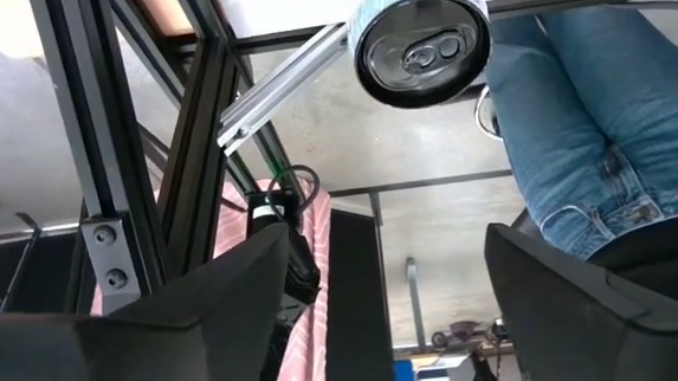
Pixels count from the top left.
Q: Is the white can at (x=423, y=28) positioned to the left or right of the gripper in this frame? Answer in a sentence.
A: The white can at (x=423, y=28) is positioned to the gripper's right.
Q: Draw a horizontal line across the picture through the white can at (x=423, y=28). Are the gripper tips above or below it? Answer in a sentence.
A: The gripper tips appear below the white can at (x=423, y=28) in the picture.
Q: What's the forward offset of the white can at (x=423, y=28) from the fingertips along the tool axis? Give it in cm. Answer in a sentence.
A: In the gripper's forward direction, the gap from the tips to the white can at (x=423, y=28) measures 6.1 centimeters.
